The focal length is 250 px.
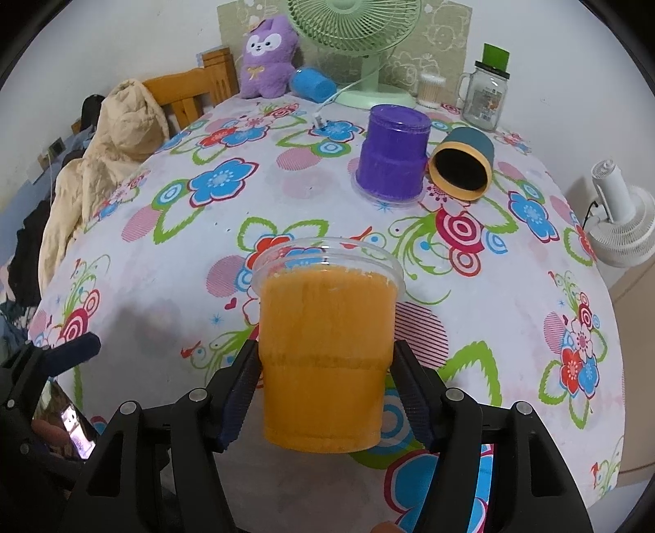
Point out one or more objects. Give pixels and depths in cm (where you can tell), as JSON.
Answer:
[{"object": "flowered tablecloth", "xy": [163, 262], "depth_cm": 19.2}, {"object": "beige jacket", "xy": [102, 155]}, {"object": "blue cup", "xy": [313, 83], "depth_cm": 36.5}, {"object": "glass jar", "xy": [487, 89]}, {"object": "purple cup", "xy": [390, 153], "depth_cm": 18.2}, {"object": "purple plush", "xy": [266, 57]}]

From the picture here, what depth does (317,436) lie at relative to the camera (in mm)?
79

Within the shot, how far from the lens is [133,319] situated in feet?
0.528

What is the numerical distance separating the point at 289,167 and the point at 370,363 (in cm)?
24.0

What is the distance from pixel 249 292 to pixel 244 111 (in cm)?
42.5

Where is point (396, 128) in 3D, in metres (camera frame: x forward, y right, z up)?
(0.164, 0.055, 0.118)

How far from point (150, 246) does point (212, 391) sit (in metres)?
0.198

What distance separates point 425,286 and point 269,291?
119 mm

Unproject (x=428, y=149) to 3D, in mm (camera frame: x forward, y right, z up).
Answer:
(289, 139, 178)

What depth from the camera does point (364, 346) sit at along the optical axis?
3.47 inches

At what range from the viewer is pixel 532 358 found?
5.25 inches

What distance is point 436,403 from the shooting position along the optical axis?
0.069 meters

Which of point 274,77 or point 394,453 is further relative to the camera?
point 274,77

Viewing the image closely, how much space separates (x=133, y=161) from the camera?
53.3 cm

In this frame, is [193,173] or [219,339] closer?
[219,339]

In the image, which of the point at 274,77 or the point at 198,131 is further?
the point at 274,77

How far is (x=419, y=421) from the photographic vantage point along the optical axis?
0.071m

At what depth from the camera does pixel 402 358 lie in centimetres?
9.5
